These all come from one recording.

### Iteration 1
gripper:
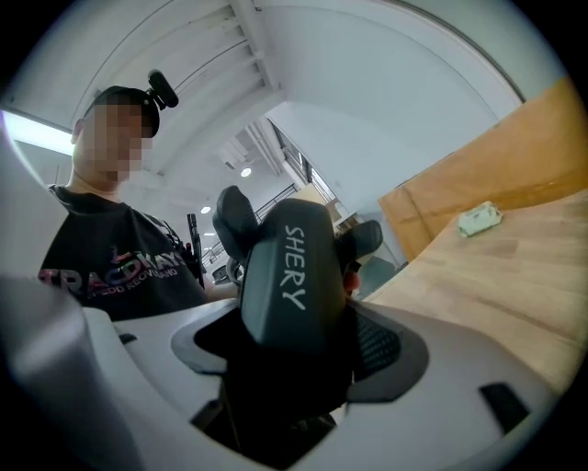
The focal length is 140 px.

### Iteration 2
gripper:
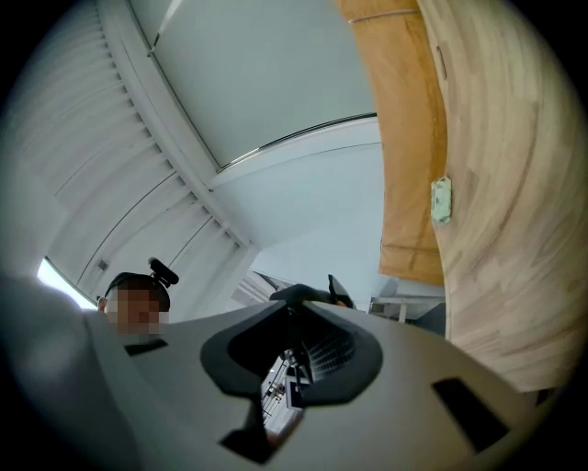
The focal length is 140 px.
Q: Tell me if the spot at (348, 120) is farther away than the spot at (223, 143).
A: no
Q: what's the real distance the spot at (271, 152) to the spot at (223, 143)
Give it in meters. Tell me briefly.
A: Straight line: 0.67 metres.
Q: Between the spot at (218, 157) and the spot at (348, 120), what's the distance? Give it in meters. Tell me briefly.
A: approx 1.31 metres
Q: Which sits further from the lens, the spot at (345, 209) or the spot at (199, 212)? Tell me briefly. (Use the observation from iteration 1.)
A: The spot at (199, 212), it's more distant.
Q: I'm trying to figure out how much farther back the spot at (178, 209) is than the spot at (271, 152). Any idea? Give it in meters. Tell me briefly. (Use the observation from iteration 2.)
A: 0.54 metres behind.
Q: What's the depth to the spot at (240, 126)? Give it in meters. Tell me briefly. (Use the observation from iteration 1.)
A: 1.42 metres, roughly.
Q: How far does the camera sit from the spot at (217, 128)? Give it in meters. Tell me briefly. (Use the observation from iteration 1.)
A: Maybe 1.32 metres.
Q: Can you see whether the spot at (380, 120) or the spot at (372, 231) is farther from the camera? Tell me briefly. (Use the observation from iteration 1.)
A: The spot at (380, 120) is deeper.
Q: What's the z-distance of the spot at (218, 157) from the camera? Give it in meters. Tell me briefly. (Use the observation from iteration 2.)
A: It's about 1.26 metres away.
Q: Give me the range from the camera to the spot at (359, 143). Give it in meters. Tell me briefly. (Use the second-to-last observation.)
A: That's 0.96 metres.
